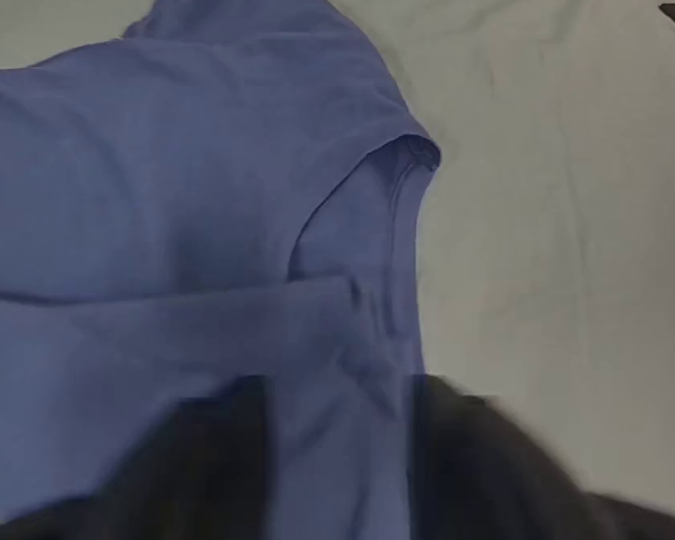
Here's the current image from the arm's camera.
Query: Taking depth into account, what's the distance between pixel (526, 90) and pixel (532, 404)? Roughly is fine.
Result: 22 centimetres.
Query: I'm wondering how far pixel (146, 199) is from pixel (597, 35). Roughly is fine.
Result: 39 centimetres.
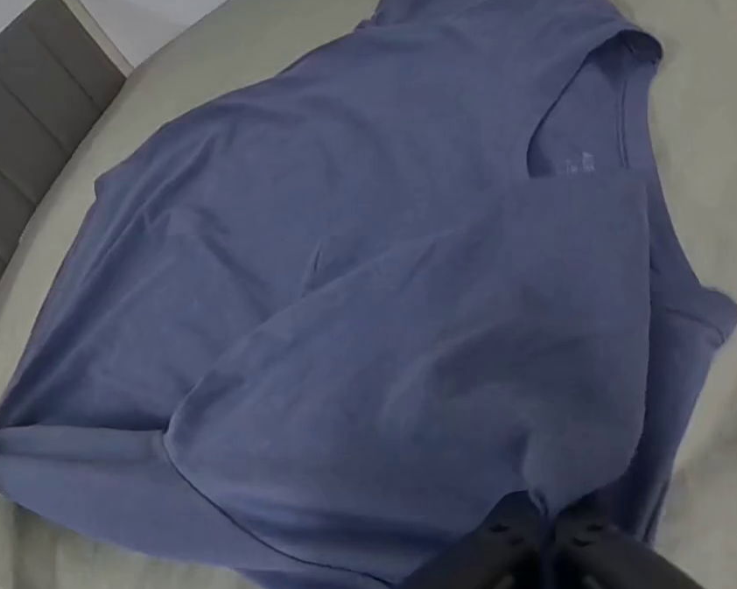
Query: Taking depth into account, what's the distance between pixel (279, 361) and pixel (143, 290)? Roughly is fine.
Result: 17 centimetres.
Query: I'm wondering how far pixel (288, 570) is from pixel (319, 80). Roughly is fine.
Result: 34 centimetres.
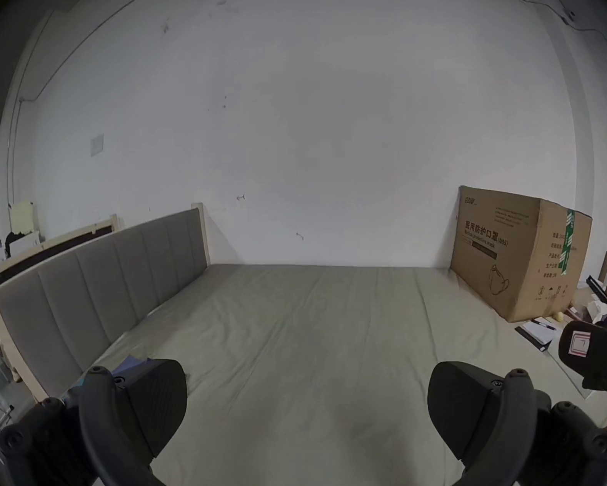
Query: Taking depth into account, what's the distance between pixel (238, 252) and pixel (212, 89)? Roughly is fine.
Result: 100 centimetres.
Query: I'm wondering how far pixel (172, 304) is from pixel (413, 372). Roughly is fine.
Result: 93 centimetres.
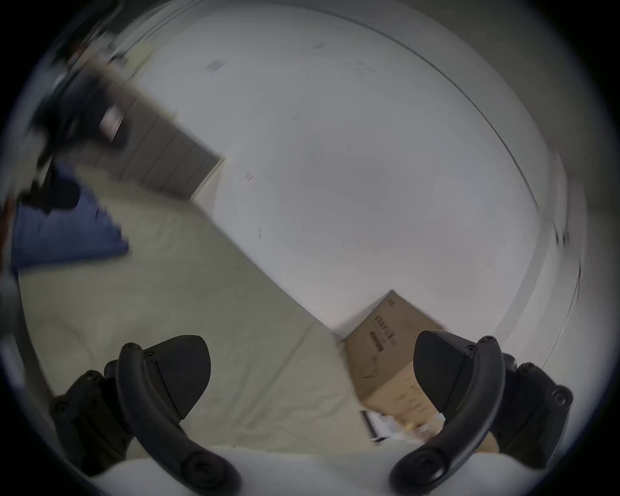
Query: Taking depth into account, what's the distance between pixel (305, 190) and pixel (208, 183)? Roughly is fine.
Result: 72 centimetres.
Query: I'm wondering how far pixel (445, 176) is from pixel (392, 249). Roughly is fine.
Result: 76 centimetres.
